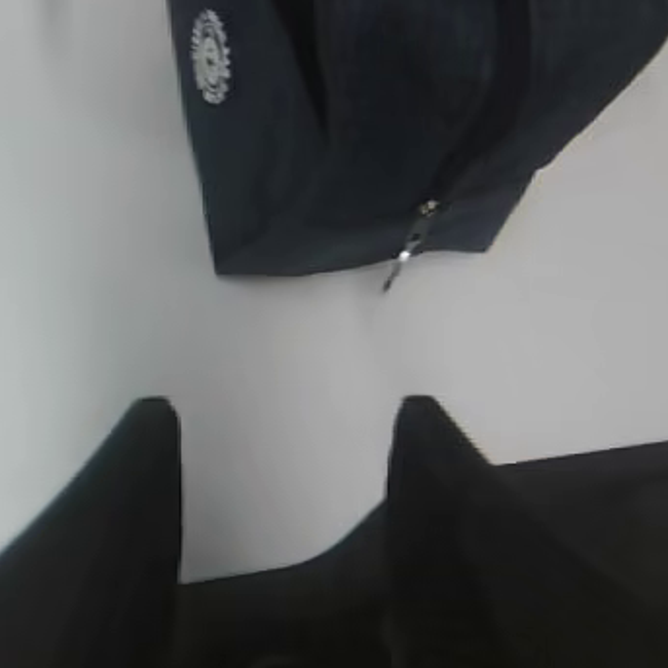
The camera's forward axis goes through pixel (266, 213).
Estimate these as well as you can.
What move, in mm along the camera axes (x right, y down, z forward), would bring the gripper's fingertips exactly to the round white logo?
(-24, -98, 236)
